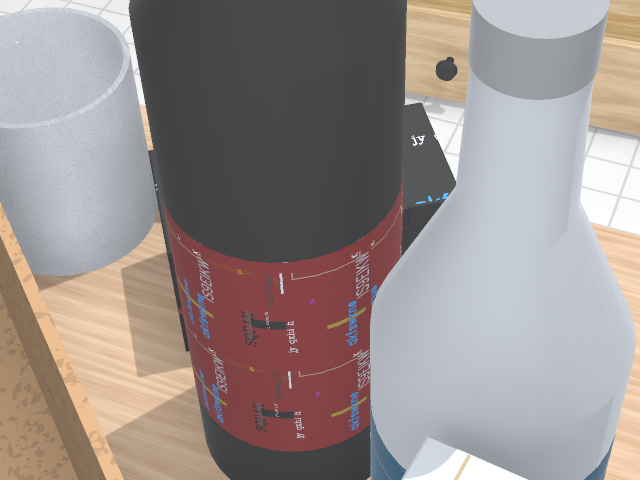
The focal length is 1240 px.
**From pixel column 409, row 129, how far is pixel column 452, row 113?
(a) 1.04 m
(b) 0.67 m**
a

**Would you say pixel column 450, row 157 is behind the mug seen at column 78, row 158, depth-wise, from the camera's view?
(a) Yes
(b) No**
a

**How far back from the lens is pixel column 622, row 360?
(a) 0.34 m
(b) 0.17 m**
a

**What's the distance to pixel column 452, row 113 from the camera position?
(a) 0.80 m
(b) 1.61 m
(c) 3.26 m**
b

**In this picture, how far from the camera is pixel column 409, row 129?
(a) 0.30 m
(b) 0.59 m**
b

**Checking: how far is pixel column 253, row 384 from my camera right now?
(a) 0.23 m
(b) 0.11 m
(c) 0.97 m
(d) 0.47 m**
d

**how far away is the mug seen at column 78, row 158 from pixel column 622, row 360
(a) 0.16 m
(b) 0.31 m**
b

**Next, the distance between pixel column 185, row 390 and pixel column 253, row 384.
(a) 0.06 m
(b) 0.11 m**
b

